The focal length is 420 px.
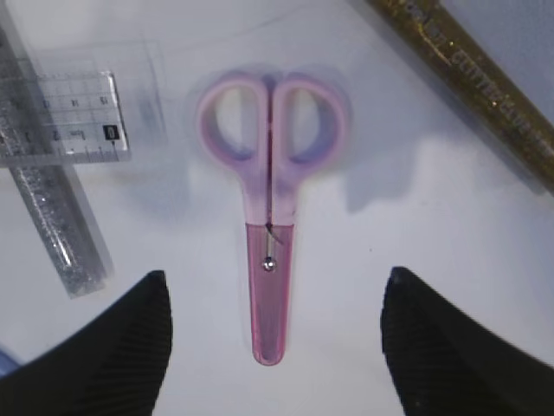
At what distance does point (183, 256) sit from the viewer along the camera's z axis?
0.177 m

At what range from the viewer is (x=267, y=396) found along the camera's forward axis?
0.202 metres

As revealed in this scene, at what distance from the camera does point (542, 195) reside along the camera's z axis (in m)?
0.151

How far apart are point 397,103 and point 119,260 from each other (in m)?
0.128

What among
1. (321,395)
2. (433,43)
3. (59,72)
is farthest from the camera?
(321,395)

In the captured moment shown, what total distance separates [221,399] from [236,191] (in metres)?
0.109

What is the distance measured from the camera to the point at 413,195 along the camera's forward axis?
0.156m

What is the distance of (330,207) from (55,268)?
0.363ft

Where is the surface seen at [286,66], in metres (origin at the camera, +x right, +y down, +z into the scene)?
(0.003, -0.042, 0.144)

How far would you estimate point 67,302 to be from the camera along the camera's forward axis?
0.192 meters

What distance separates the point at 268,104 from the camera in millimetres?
148

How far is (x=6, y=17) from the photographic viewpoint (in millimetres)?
147

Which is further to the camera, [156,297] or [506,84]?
[506,84]

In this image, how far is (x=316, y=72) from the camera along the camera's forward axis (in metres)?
0.143

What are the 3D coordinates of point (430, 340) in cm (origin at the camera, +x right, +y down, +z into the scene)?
(3.2, 3.1, 8.9)

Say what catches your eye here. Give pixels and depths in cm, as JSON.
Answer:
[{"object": "pink scissors", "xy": [270, 217], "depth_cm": 16.0}]

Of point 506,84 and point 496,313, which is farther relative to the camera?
point 496,313

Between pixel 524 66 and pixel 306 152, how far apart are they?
0.245ft
